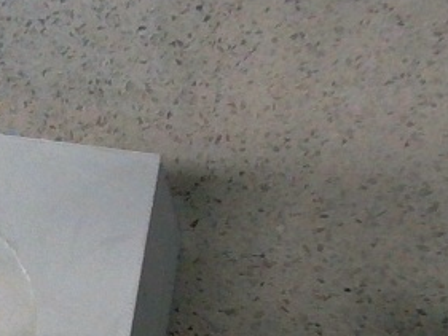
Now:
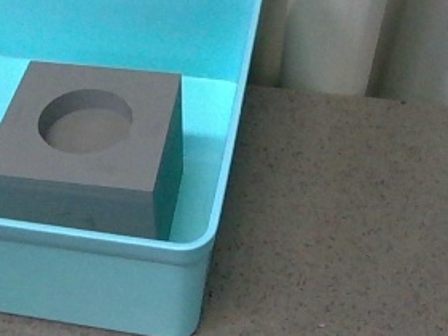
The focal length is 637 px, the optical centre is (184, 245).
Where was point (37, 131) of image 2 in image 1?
out of view
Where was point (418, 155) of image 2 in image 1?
out of view
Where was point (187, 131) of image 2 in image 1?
out of view
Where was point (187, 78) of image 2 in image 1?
out of view
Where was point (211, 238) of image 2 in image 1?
out of view
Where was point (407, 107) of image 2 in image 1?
out of view
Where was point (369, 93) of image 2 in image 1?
out of view
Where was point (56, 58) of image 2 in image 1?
out of view
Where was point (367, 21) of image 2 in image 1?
out of view
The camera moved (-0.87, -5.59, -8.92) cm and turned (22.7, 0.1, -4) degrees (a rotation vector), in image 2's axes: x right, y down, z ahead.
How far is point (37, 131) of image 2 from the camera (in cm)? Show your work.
Match in image 1: out of view, so can't triangulate
Depth by eye: about 33.1 cm
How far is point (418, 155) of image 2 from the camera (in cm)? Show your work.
Match in image 1: out of view, so can't triangulate
Depth by eye: about 42.8 cm
